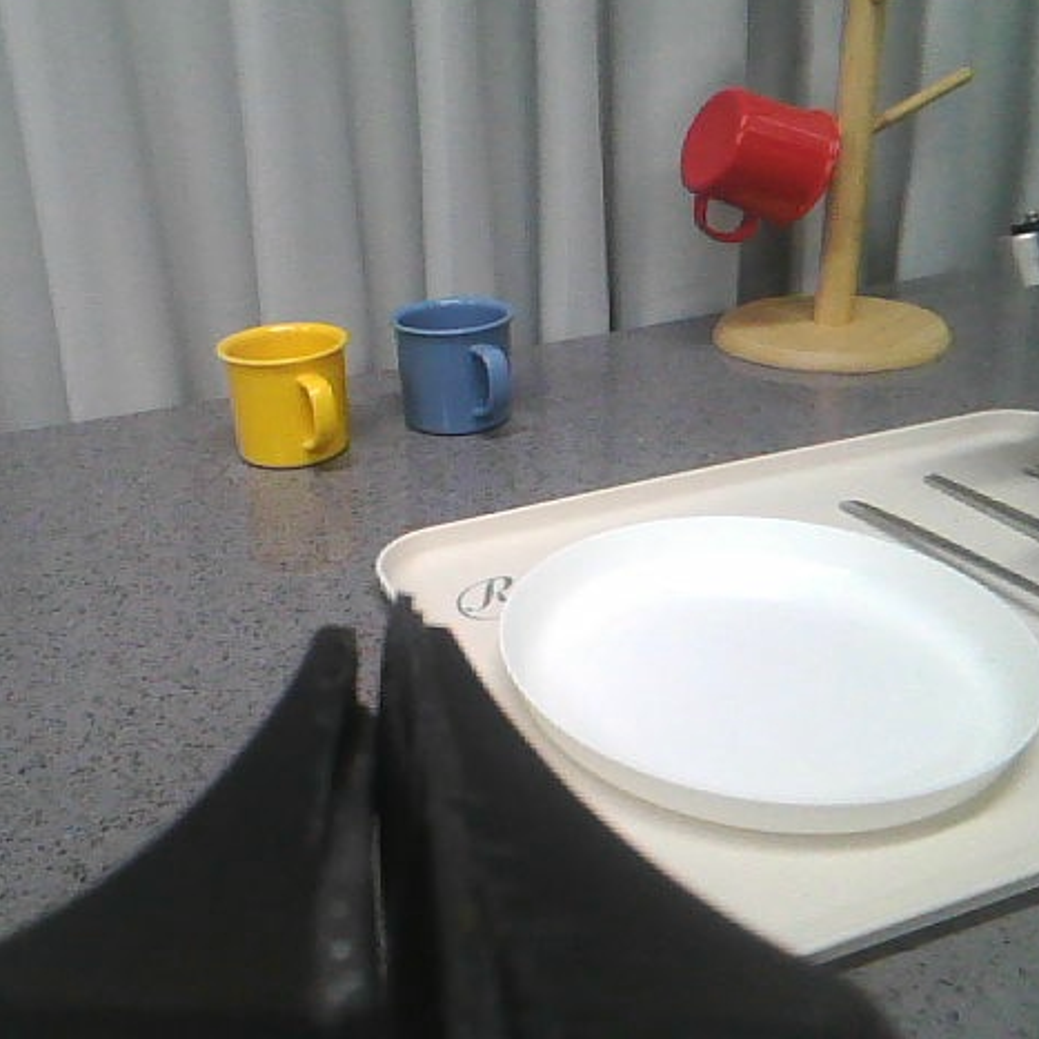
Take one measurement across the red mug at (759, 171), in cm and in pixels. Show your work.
True size ≈ 9.4 cm
Edge pixels: (683, 150), (824, 190)
Size in pixels = √((824 − 683)² + (190 − 150)²) = 147 px
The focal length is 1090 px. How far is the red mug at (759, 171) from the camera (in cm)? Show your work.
Depth = focal length × true size / size in pixels = 1090 × 9.4 / 147 = 69.7 cm
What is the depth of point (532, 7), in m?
0.748
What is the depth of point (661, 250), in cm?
82.9
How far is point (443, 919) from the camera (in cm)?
7.4
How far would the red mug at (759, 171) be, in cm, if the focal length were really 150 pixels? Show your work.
Depth = focal length × true size / size in pixels = 150 × 9.4 / 147 = 9.6 cm
